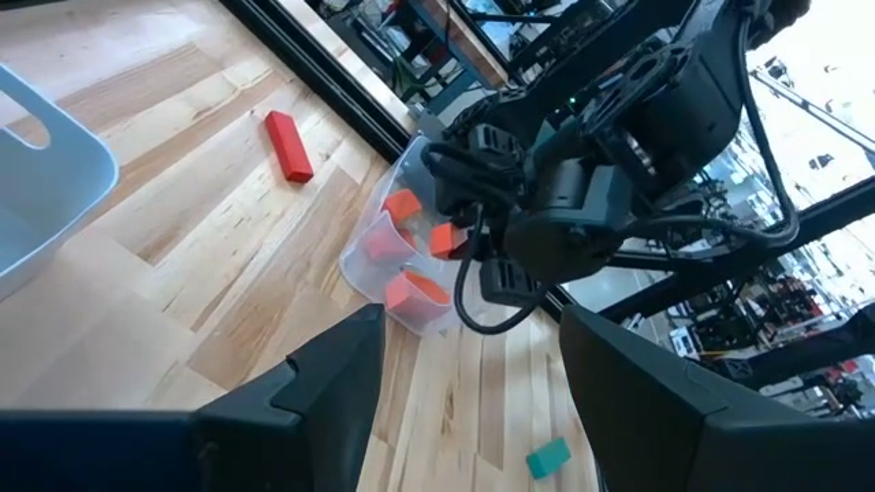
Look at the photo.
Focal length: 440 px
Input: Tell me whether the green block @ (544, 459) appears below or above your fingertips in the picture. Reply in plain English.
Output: The green block @ (544, 459) appears below the fingertips in the picture.
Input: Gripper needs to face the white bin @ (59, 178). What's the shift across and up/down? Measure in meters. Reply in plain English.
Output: You'd go 0.205 m to the left and 0.014 m up.
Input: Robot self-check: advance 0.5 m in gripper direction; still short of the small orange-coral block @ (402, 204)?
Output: No
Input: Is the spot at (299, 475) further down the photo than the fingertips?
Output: Yes.
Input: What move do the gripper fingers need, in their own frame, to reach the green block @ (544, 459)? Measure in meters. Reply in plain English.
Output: Travel 0.101 m to the right, 0.318 m down and 0.272 m forward.
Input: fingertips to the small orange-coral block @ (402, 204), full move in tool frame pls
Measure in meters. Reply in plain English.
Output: The TCP reaches the small orange-coral block @ (402, 204) after a tool-frame translation of 0.053 m to the left, 0.064 m down and 0.381 m forward.
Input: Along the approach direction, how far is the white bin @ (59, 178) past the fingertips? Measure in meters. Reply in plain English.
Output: About 0.125 m.
